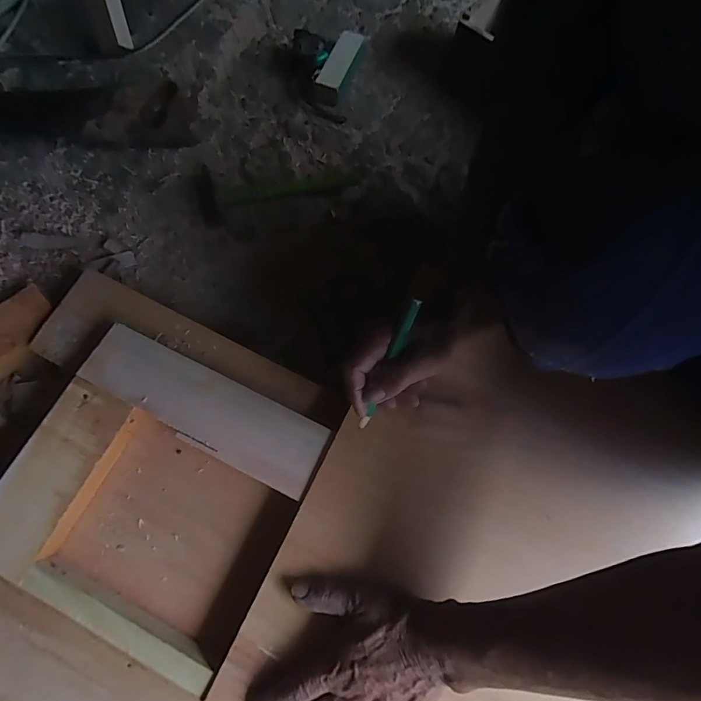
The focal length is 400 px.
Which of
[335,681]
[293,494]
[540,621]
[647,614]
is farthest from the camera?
[293,494]

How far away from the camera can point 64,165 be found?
602mm

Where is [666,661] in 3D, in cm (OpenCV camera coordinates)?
(17.8, 17.5, 22.3)

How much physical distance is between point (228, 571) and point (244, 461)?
107 mm

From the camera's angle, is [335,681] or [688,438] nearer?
[335,681]

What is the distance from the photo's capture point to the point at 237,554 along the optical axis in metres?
0.396

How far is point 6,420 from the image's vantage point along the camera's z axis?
0.469 meters

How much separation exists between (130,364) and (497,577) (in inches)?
16.81

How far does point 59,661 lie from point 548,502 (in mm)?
474

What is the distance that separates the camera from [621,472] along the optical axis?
1.370ft

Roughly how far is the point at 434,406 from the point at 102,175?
1.956ft

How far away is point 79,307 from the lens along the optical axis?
0.476 m

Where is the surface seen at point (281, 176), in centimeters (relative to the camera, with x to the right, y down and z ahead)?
(-10.6, -26.7, 60.9)

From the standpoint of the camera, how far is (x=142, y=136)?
1.985 feet

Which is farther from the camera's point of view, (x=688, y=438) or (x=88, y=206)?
(x=88, y=206)

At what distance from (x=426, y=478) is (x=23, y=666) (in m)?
0.392

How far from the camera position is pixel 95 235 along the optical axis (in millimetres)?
567

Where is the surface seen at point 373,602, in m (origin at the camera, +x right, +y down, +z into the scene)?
(0.020, 0.217, 0.342)

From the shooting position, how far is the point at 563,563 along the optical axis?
38.0 centimetres

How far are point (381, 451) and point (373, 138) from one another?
50.8 centimetres

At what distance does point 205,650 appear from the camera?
36.1 cm

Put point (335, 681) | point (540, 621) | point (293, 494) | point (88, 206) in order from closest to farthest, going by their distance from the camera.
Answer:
point (540, 621)
point (335, 681)
point (293, 494)
point (88, 206)

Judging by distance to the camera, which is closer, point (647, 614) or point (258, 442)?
point (647, 614)
